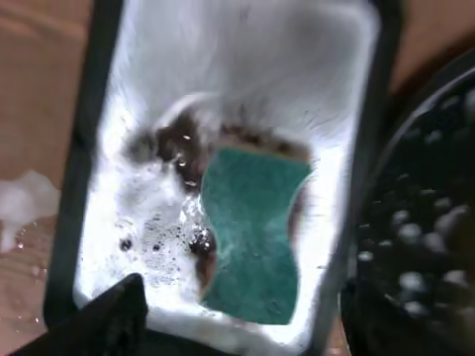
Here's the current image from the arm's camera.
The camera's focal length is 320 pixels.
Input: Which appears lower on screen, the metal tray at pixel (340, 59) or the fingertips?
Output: the fingertips
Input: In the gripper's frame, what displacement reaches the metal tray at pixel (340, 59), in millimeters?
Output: 68 millimetres to the right / 49 millimetres up / 166 millimetres forward
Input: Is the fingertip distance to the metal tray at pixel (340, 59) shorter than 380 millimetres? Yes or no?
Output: yes
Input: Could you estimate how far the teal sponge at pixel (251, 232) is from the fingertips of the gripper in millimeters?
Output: about 126 millimetres
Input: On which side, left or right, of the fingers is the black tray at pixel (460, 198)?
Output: right
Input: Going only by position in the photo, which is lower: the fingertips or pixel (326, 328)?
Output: pixel (326, 328)
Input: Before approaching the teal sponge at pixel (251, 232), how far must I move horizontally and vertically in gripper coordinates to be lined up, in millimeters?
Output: 6 millimetres to the right / 58 millimetres down
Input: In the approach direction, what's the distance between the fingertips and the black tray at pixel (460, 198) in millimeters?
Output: about 140 millimetres
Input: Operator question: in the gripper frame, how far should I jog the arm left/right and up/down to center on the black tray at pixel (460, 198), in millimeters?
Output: 164 millimetres to the right / 47 millimetres down
